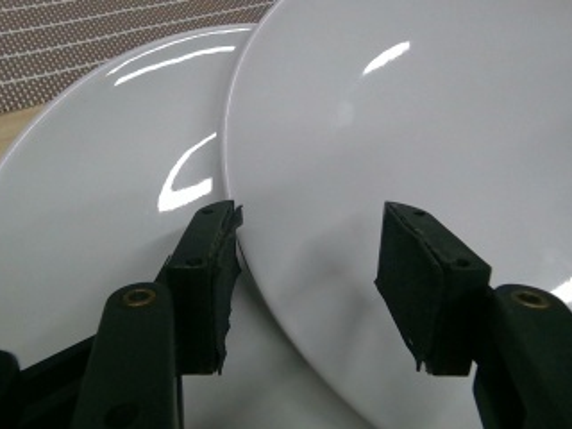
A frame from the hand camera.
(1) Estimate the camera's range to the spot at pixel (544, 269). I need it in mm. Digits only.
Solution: 131
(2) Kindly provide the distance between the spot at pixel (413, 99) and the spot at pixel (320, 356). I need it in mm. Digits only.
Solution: 112
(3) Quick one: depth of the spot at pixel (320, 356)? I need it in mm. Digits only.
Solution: 93
